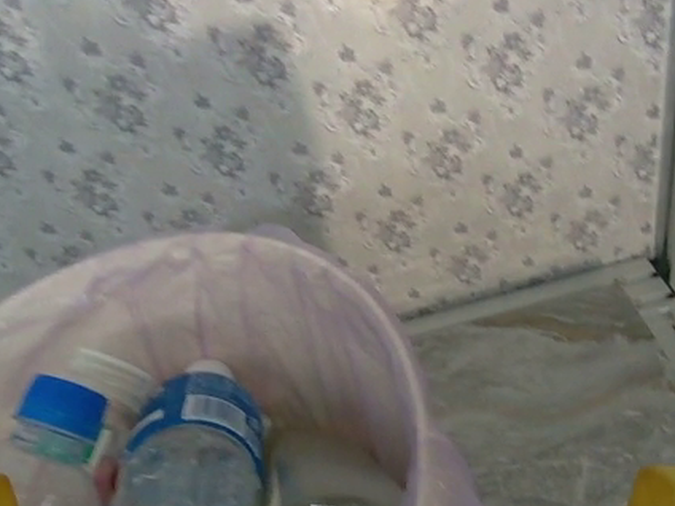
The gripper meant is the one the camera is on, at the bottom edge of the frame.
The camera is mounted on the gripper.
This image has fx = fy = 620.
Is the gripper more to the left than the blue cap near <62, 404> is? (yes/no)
no
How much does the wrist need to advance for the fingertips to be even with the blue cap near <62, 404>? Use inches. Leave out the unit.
5.3
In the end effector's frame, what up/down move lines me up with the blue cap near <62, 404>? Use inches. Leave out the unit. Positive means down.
3.4
